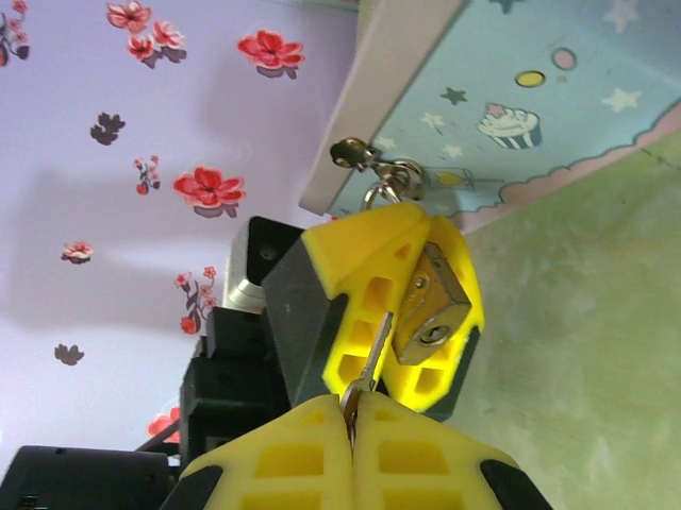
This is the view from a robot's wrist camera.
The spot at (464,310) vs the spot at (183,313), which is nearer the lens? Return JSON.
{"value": "spot at (464,310)"}

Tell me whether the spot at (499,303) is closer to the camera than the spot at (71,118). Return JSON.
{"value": true}

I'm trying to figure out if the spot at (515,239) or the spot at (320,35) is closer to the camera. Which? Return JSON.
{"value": "spot at (515,239)"}

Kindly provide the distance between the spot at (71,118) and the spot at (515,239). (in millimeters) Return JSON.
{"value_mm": 737}

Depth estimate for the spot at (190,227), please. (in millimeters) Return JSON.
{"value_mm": 699}

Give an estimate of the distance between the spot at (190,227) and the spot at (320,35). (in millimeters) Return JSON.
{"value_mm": 428}

